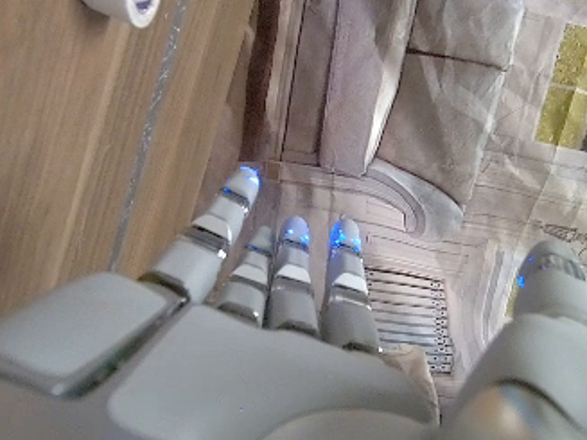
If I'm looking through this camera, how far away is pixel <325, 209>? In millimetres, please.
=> Estimated at 562 millimetres.
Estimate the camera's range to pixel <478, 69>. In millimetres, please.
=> Approximately 564 millimetres.
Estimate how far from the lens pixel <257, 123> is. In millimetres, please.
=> Approximately 588 millimetres.
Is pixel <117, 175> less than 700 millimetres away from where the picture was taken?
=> Yep.
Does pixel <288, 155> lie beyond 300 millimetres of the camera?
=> Yep.
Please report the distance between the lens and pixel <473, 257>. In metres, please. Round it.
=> Roughly 0.63 metres from the viewpoint.
